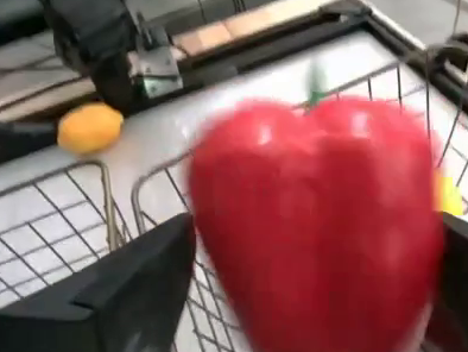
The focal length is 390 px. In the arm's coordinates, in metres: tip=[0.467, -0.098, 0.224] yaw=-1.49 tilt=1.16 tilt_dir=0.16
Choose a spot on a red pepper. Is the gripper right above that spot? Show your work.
Red pepper: at (316, 231)
Where the gripper would land: (316, 232)
Gap right in the picture ≈ 0.001 m
Gap up in the picture ≈ -0.012 m
Picture right, in the arm's axes = (cos(yaw), sin(yaw)) = (cos(-1.49), sin(-1.49)) = (0.081, -0.997)
Picture up, in the arm's axes = (-sin(yaw), cos(yaw)) = (0.997, 0.081)
Move = gap right × picture right + gap up × picture up = 0.001 × (0.081, -0.997) + (-0.012) × (0.997, 0.081) = (-0.012, -0.002) m
Target = tip + move = (0.467, -0.098) + (-0.012, -0.002) = (0.455, -0.100) m
Distance to move = √((-0.012)² + (-0.002)²) = 0.012 m
Lined up (within 0.02 m)? 0.012 < 0.02, so yes
